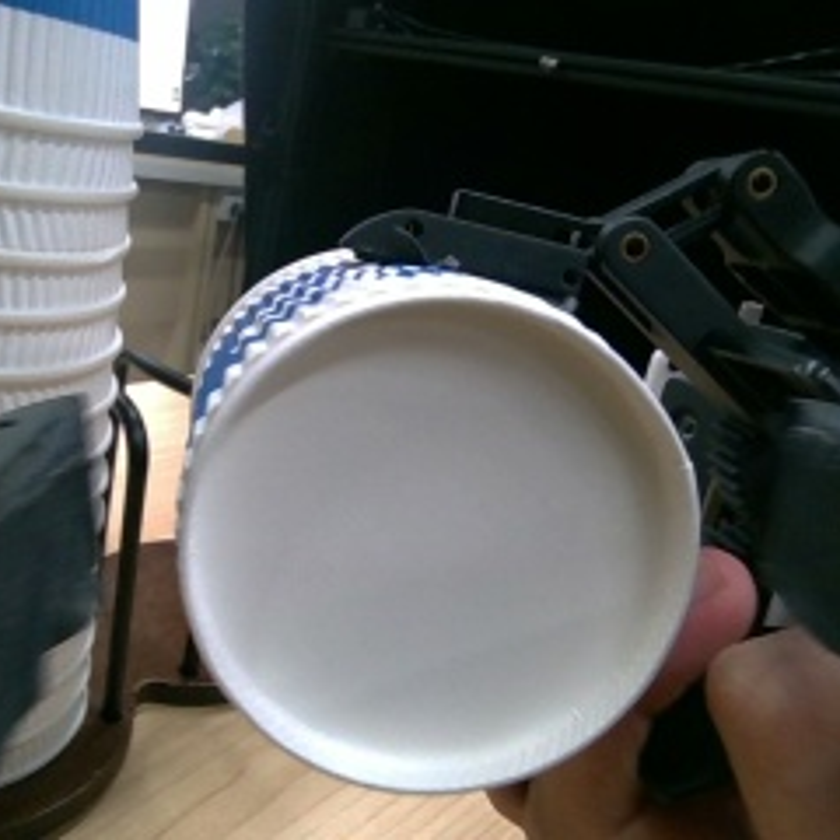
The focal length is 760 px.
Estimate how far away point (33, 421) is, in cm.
8.4
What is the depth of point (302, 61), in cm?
133.5
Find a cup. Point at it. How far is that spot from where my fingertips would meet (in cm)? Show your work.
Where the fingertips would meet: at (421, 434), depth ≈ 11.2 cm
Cup: at (439, 505), depth ≈ 10.7 cm
Ahead = object depth − fingertip depth = 10.7 − 11.2 = -0.5 cm
Right of the fingertips ≈ 0.2 cm
Down from the fingertips ≈ 1.0 cm
Distance = √(ahead² + right² + down²) = √((-0.5)² + 0.2² + 1.0²) = 1.1 cm
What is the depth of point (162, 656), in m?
0.312
